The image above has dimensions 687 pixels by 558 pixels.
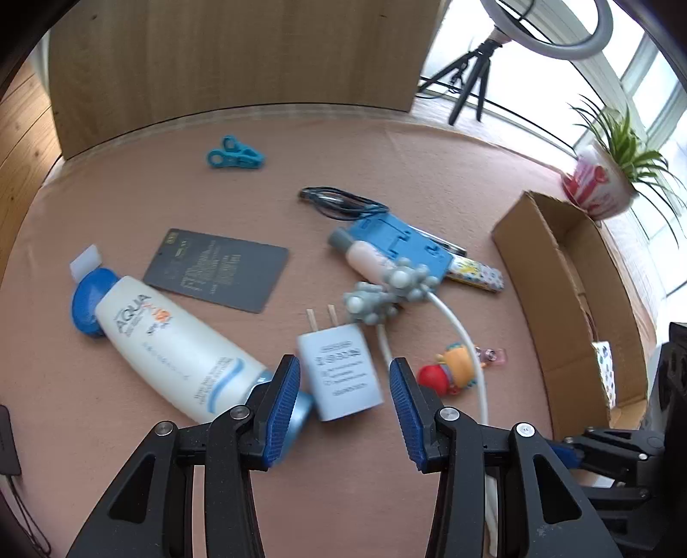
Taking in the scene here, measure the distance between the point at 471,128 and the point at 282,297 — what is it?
466 mm

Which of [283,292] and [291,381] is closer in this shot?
[291,381]

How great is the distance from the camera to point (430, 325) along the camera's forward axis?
0.178m

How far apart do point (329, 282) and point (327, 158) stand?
0.140m

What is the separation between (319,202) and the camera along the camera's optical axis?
197mm

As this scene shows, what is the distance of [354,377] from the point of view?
13.0 cm

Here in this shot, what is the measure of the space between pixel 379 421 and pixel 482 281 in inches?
5.38

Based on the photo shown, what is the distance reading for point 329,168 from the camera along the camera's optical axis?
22.9 centimetres

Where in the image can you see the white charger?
(341, 371)

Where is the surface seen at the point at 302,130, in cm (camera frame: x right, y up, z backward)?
(-4.8, 18.1, -25.3)

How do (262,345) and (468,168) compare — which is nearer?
(262,345)

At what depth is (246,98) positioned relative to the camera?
10.09 inches

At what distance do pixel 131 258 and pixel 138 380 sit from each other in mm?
92

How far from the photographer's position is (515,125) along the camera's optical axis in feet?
1.675

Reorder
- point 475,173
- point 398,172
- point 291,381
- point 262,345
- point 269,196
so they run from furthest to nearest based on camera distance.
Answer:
point 475,173, point 398,172, point 269,196, point 262,345, point 291,381

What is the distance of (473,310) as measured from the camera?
192mm

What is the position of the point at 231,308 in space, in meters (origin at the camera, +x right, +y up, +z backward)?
(-0.071, -0.010, -0.155)

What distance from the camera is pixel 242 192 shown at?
19.7 cm
